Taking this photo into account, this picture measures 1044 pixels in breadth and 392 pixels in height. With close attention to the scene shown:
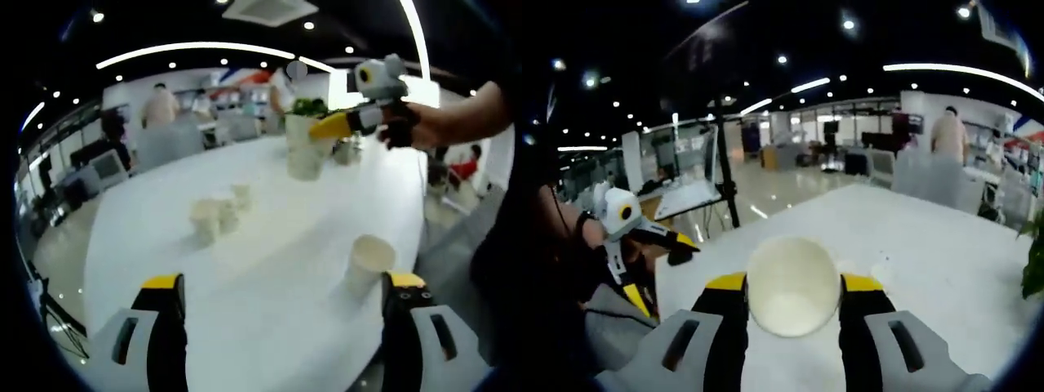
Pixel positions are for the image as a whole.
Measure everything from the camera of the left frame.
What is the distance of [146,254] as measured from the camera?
31.1cm

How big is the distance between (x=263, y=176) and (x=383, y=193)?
1.513 feet

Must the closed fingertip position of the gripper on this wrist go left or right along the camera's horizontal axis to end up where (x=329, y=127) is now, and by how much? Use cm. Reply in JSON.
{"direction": "right", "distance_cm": 6.2}

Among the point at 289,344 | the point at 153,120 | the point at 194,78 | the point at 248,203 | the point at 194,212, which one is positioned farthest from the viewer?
the point at 194,78

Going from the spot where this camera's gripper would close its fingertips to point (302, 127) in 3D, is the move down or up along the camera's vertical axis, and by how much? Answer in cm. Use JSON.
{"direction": "up", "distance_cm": 14.3}

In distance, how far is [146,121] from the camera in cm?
157.9

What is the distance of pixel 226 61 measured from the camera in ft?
13.00

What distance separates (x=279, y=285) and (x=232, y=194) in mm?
223

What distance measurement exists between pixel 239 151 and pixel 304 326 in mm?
988

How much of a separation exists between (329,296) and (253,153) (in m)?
0.86

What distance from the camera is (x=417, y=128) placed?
19.3cm

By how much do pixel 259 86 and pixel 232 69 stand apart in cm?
121.3

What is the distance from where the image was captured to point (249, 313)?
0.747 ft

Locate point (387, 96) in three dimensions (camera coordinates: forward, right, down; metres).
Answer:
(0.180, 0.154, -0.149)

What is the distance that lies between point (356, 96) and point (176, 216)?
6199 millimetres

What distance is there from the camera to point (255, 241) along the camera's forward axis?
1.216ft

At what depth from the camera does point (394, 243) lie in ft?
1.12

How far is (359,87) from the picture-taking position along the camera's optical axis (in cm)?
22.0

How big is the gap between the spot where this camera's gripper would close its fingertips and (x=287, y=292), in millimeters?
173

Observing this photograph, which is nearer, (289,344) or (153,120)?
(289,344)

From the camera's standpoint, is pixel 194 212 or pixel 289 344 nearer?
pixel 289 344

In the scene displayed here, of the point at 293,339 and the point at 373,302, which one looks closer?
the point at 293,339

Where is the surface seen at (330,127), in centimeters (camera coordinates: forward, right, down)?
(18.9, 6.1, -8.8)

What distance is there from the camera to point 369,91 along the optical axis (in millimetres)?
201

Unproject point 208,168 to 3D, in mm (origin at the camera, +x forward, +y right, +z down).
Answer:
(775, -339, -155)

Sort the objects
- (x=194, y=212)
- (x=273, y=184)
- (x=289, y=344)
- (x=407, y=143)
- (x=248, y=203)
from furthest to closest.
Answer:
1. (x=273, y=184)
2. (x=248, y=203)
3. (x=194, y=212)
4. (x=407, y=143)
5. (x=289, y=344)

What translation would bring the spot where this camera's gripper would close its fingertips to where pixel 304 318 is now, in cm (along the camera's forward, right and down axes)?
(9.7, 4.1, 12.8)
